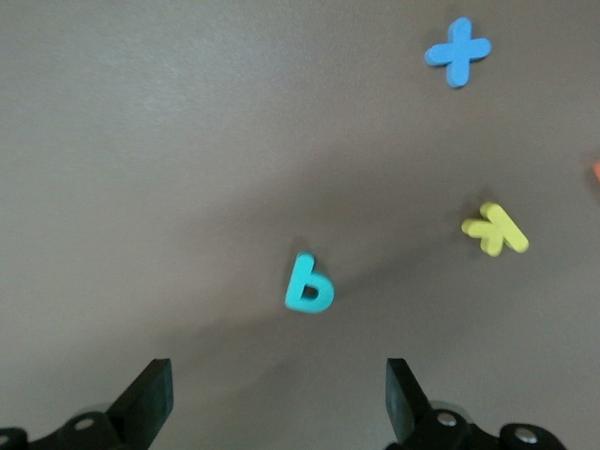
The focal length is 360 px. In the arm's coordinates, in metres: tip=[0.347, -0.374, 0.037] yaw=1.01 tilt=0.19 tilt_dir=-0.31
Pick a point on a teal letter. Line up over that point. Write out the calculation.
Teal letter: at (303, 277)
Spot straight below the gripper: (280, 315)
Error right in the picture ≈ 0.013 m
Error up in the picture ≈ 0.026 m
Picture right, in the arm's axes = (cos(yaw), sin(yaw)) = (cos(1.01), sin(1.01)) = (0.532, 0.847)
Picture up, in the arm's axes = (-sin(yaw), cos(yaw)) = (-0.847, 0.532)
Move = error right · picture right + error up · picture up = 0.013 · (0.532, 0.847) + 0.026 · (-0.847, 0.532) = (-0.015, 0.025) m
New position = tip + move = (0.347, -0.374) + (-0.015, 0.025) = (0.332, -0.349) m
Length of the move = √((-0.015)² + 0.025²) = 0.029 m
Lined up before the move (within 0.02 m)? 0.029 ≥ 0.02, so no
